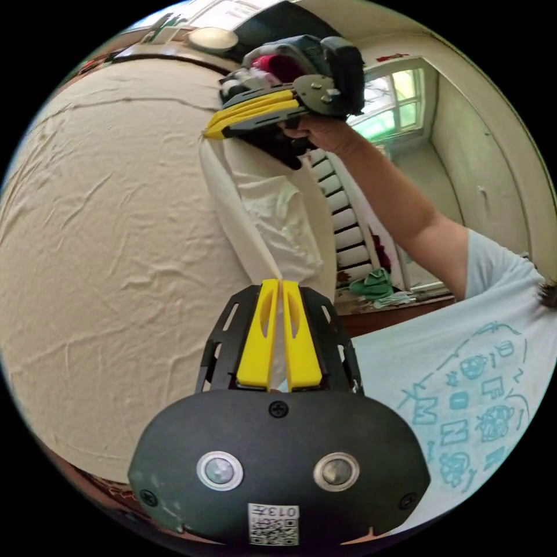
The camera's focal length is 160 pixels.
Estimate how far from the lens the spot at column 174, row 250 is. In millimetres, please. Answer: 232 mm.
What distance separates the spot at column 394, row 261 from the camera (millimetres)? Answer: 1015 mm.
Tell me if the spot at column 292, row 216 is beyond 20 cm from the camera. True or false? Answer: True.
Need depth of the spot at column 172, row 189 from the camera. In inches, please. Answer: 9.2 in.
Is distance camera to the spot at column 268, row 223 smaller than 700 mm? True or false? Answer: True.
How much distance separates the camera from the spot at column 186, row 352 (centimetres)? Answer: 22.0 cm.
